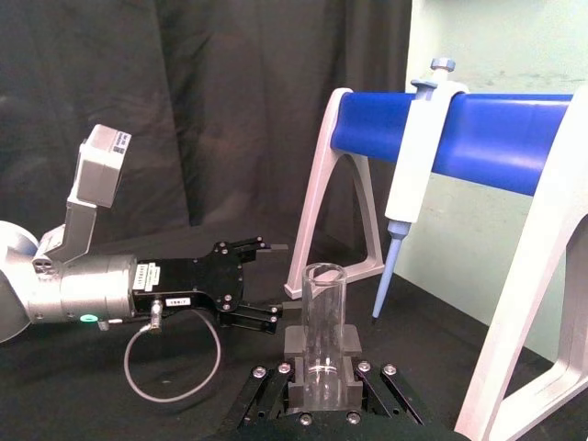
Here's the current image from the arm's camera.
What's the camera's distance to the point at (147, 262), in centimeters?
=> roughly 34.2 centimeters
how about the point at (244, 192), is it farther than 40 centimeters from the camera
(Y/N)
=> Y
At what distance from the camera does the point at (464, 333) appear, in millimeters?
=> roughly 438 millimeters
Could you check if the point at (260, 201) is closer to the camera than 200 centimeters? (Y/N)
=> Y
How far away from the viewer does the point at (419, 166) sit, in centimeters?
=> roughly 30.4 centimeters
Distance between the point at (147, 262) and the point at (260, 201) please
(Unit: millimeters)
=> roughly 512 millimeters
